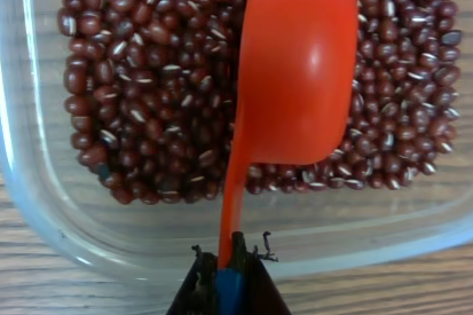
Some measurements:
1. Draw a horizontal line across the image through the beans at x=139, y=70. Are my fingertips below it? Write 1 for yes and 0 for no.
1
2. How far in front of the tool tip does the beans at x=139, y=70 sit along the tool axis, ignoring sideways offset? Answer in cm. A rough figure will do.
7 cm
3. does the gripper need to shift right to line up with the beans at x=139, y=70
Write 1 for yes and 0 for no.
0
